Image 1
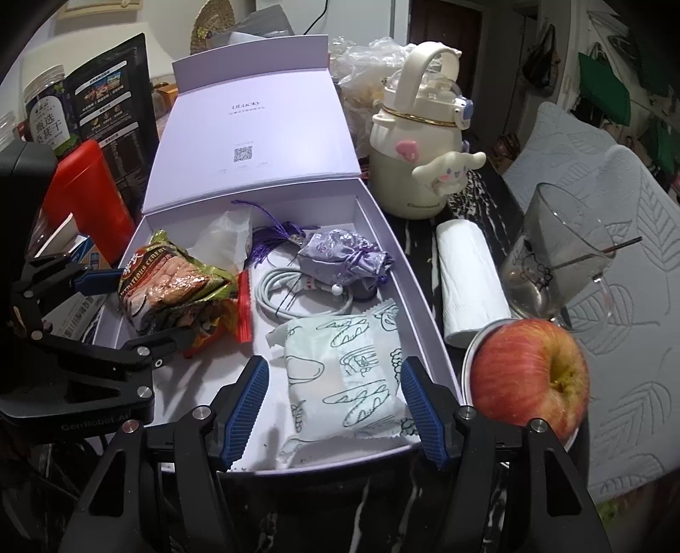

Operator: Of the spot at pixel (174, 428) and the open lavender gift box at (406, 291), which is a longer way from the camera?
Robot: Ranking the spot at pixel (174, 428) and the open lavender gift box at (406, 291) by depth, the farther comes out as the open lavender gift box at (406, 291).
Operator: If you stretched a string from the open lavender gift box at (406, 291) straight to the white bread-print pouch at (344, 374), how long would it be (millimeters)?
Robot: Going straight from the open lavender gift box at (406, 291) to the white bread-print pouch at (344, 374) covers 70 mm.
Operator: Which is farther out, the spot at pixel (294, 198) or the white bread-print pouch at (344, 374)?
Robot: Seen from the camera, of the spot at pixel (294, 198) and the white bread-print pouch at (344, 374) the further one is the spot at pixel (294, 198).
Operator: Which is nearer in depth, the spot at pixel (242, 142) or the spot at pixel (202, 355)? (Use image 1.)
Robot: When the spot at pixel (242, 142) and the spot at pixel (202, 355) are compared by distance to the camera, the closer is the spot at pixel (202, 355).
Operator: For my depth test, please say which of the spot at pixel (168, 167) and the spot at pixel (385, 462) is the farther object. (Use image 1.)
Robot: When the spot at pixel (168, 167) and the spot at pixel (385, 462) are compared by camera distance, the farther is the spot at pixel (168, 167).
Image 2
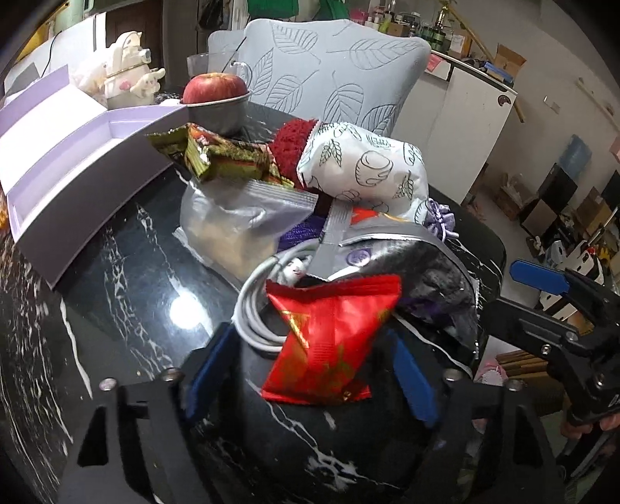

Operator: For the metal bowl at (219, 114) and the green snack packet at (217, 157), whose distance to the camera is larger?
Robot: Ranking the metal bowl at (219, 114) and the green snack packet at (217, 157) by depth, the farther comes out as the metal bowl.
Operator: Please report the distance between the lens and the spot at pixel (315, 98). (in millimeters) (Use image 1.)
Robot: From the lens, the spot at pixel (315, 98) is about 249 mm away.
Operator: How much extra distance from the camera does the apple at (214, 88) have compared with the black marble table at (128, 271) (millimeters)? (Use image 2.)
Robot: The additional distance from the camera to the apple at (214, 88), beyond the black marble table at (128, 271), is 58 mm.
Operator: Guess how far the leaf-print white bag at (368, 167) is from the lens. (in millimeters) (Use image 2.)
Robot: Measured from the camera, the leaf-print white bag at (368, 167) is 120 mm away.
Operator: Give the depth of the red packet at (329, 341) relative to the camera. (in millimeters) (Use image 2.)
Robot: Relative to the camera, the red packet at (329, 341) sits at a depth of 80 mm.
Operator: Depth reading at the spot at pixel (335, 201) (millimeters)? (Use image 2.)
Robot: The spot at pixel (335, 201) is at a depth of 143 mm.
